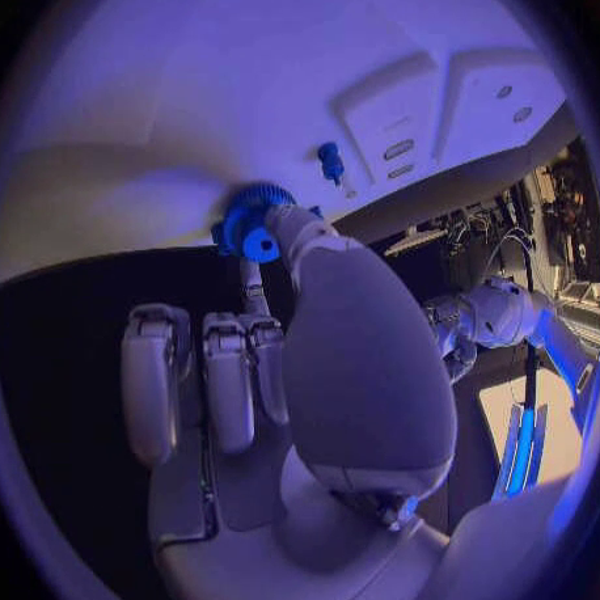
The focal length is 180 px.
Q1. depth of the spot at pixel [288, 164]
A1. 0.100 metres

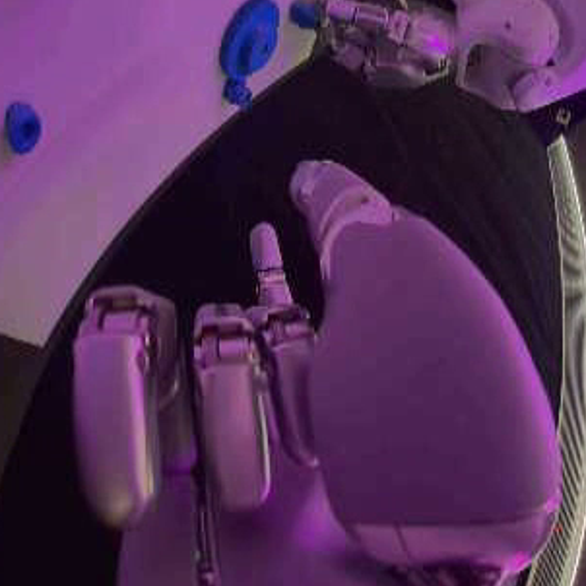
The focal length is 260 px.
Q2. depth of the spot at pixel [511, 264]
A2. 0.935 metres

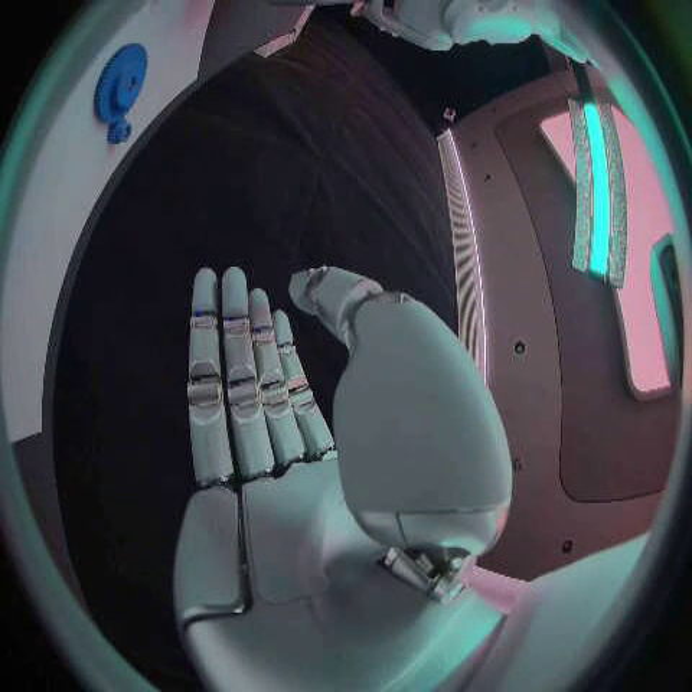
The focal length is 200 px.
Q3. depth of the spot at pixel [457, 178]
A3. 1.534 metres

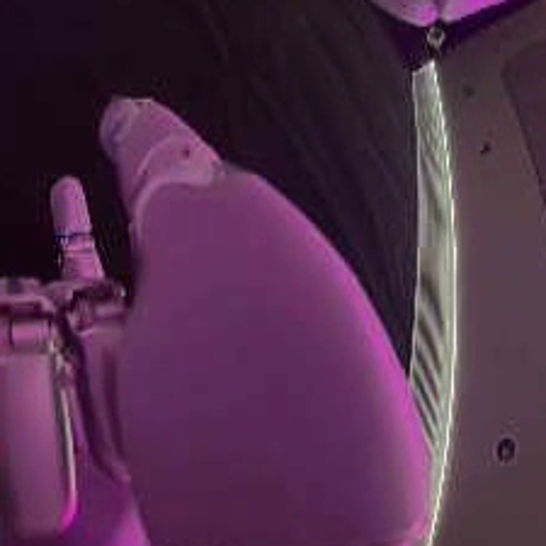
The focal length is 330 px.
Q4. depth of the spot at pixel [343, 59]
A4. 1.506 metres

